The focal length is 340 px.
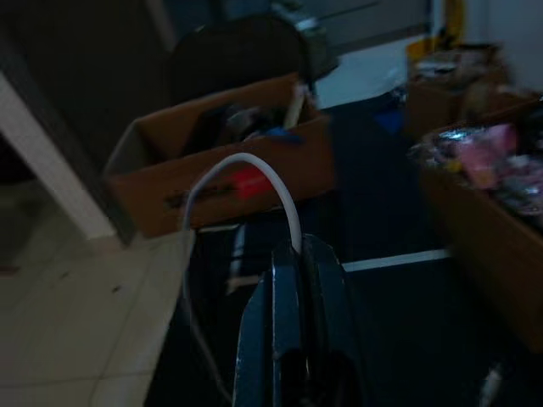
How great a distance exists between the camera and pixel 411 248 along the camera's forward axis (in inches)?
41.23

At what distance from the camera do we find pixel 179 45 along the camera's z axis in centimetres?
96.7

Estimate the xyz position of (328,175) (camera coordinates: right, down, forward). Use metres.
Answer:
(0.122, -0.051, 0.726)

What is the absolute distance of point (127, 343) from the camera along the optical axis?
106.8cm

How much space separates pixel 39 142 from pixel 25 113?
0.118m

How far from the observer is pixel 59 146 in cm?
125.6

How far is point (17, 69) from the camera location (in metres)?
1.128

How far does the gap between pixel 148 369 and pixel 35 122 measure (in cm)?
91.4

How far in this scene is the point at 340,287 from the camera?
0.078m

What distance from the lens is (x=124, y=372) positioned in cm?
98.7

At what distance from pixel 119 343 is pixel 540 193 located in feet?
3.835

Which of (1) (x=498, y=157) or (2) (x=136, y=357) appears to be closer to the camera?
(1) (x=498, y=157)

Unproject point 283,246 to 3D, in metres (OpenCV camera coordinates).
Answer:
(0.004, 0.014, 0.099)

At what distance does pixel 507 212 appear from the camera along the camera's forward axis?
2.212 ft

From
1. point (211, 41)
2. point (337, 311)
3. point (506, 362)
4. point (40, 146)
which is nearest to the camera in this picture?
point (337, 311)

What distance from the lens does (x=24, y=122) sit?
1.201 m

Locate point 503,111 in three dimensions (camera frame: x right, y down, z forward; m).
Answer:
(0.615, -0.232, 0.905)

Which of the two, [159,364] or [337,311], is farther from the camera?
[159,364]

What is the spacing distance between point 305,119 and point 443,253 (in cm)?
57.4

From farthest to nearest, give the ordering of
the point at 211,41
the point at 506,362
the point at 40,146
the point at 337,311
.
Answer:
the point at 40,146, the point at 211,41, the point at 506,362, the point at 337,311

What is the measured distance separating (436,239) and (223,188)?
70.1 centimetres

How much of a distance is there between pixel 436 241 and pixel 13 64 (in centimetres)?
145.1

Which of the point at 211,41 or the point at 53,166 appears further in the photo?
the point at 53,166
